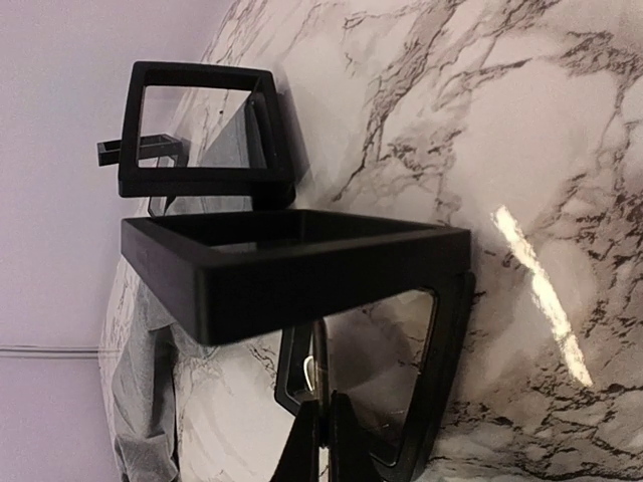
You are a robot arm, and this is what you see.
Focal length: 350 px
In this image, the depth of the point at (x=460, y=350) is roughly 8.6 cm.
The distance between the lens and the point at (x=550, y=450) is 6.2 cm.
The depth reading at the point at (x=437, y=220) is 9.7 cm.
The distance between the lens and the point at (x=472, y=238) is 8.8 cm.
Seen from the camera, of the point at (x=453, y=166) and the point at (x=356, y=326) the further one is the point at (x=356, y=326).
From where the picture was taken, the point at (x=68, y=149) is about 33.5 cm away.
